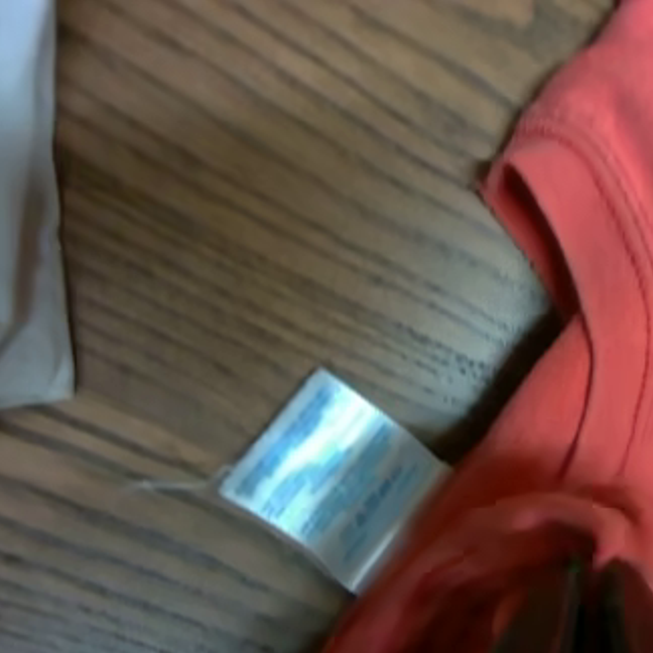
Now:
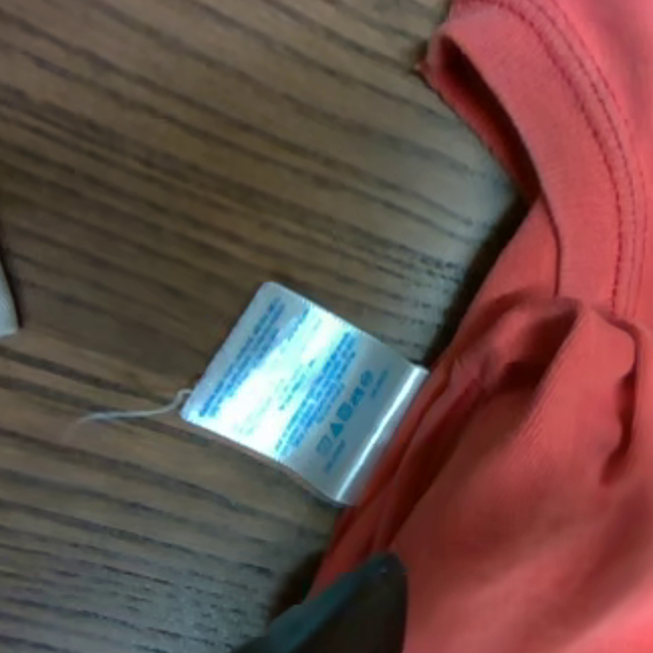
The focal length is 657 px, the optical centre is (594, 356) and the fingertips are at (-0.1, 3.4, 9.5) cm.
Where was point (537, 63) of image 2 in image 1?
[586, 193]
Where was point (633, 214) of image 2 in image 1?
out of view
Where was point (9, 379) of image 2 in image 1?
[54, 441]
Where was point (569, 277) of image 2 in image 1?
[598, 391]
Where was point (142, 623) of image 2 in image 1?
out of view
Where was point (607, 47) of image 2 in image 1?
[650, 185]
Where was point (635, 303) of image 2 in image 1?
out of view
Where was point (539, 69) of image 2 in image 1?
[587, 198]
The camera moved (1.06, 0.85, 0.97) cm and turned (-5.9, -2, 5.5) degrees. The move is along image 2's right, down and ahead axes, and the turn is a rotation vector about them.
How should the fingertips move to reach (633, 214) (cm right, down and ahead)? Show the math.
Same point in image 1: out of view, so can't triangulate
Estimated depth ~ 13.6 cm
Right of the camera = (x - centre x) * depth / focal length = (633 - 594) * 13.6 / 657 = 0.8 cm
Down from the camera = (y - centre y) * depth / focal length = (214 - 356) * 13.6 / 657 = -2.9 cm
From the fingertips = (right, down, depth) - fingertips = (0.8, -2.9, 13.6) - (-0.1, 3.4, 9.5) = (0.9, -6.3, 4.1) cm
Would closing now pinch that exact spot? no
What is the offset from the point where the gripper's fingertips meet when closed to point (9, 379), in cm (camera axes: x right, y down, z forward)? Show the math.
Same point in image 1: (54, 441)
Lens distortion: small
Corrected for the turn = (54, 441) rotated by (5.9, 2, -5.5) degrees = (104, 420)
Shift in x = 104 - 9 = 95 px
Pixels from centre = 104 - 594 = -490 px
Depth = (focal length * move right - pixels from centre * move ahead) / shift = (657 * 1.06 - (-490) * 0.97) / 95 = (696.42 - (-475.3)) / 95 = 1171.72 / 95 = 12.3 cm
Right of the camera ~ -11.1 cm
Down from the camera ~ 0.4 cm
From the fingertips = (right, down, depth) - fingertips = (-11.1, 0.4, 12.3) - (-0.1, 3.4, 9.5) = (-11.0, -3.0, 2.8) cm
Would closing now pinch that exact spot? no
